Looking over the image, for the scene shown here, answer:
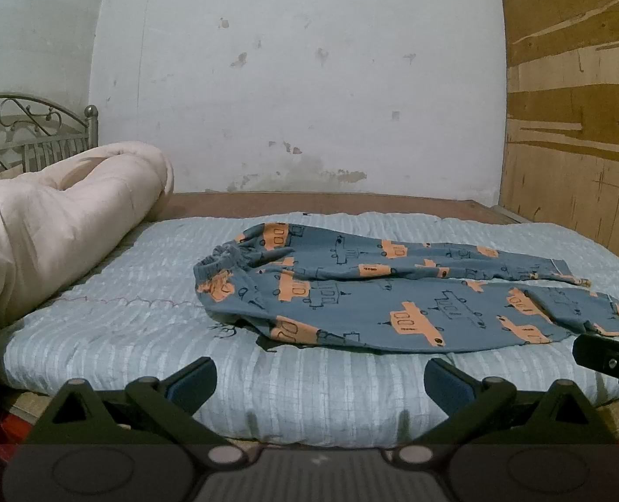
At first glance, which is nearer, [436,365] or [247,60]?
[436,365]

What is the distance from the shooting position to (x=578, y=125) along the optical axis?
830 mm

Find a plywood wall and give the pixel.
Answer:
(589, 133)

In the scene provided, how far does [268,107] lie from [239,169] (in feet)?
1.134

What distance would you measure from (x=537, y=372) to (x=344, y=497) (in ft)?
0.872

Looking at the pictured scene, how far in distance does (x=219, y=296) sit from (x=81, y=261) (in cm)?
30.6

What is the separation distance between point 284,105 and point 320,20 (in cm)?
49.8

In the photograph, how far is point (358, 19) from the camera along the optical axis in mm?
1309

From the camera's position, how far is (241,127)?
1522mm

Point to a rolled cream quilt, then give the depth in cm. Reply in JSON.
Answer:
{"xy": [47, 242], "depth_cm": 36.5}

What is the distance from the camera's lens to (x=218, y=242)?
0.607 metres

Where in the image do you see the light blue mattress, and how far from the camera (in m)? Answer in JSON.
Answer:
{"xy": [143, 325], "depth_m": 0.319}

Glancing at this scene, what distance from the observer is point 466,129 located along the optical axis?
144.0 centimetres

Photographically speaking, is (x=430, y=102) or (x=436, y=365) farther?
(x=430, y=102)

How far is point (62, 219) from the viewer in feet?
1.338

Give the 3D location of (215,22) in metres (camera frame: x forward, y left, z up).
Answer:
(1.343, 0.497, 1.208)

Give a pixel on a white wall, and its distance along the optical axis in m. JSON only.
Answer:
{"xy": [296, 89], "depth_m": 1.449}

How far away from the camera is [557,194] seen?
1.011m

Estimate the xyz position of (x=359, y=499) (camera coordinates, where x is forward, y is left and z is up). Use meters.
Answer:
(0.042, -0.008, -0.041)

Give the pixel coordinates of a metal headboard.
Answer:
(25, 133)

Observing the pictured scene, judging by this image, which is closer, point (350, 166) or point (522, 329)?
point (522, 329)

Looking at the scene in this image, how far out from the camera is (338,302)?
0.358 metres
